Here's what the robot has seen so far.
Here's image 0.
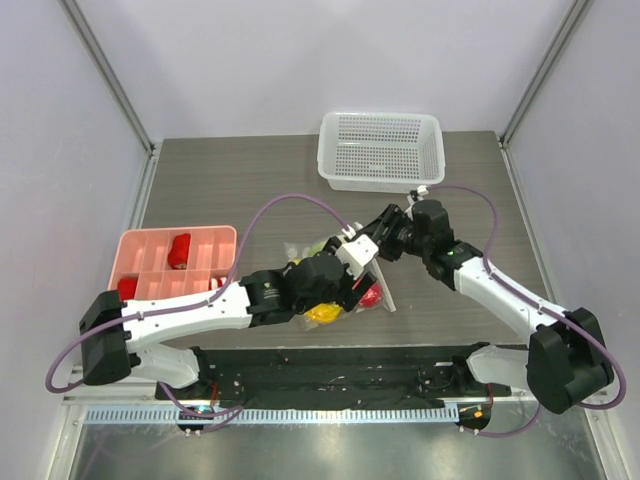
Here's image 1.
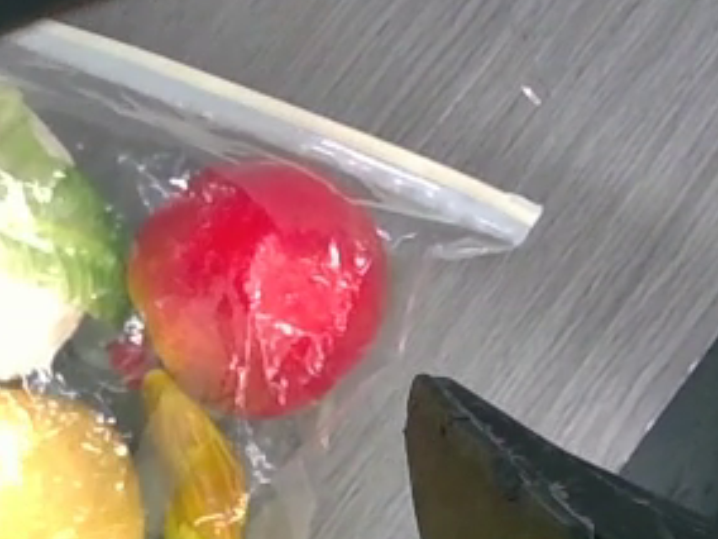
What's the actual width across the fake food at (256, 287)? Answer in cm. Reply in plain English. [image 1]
6.8 centimetres
